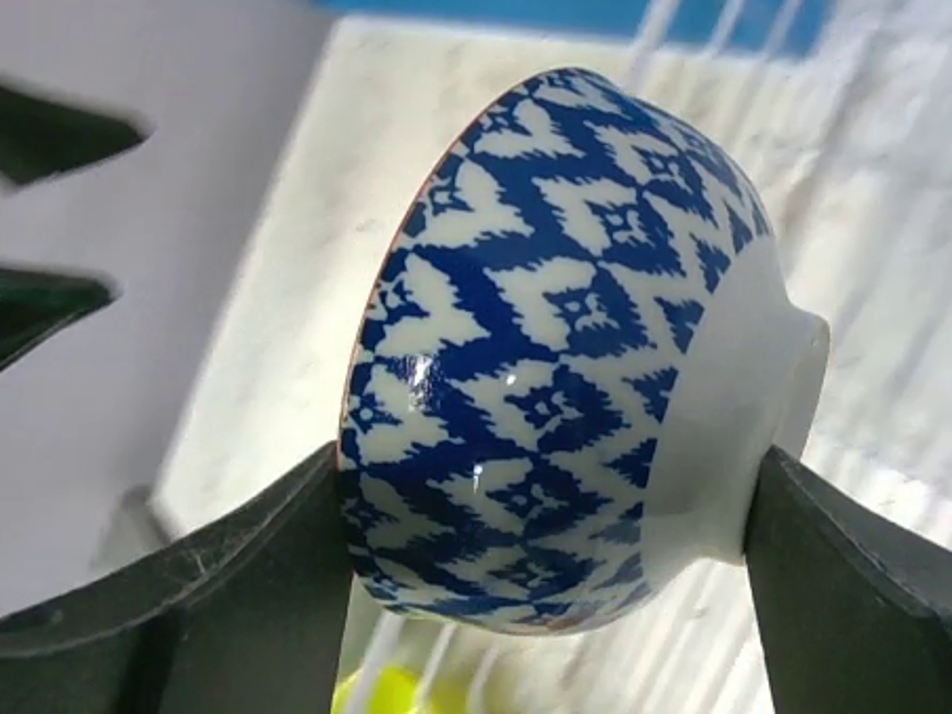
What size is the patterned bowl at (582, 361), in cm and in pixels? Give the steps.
Physical size ≈ 9.1 cm
Edge pixels: (448, 618), (709, 139)
Apparent size = sqrt((709 - 448)^2 + (618 - 139)^2) = 545 px
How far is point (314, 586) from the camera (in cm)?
11.3
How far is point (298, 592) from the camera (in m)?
0.11
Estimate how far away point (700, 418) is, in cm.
12.5
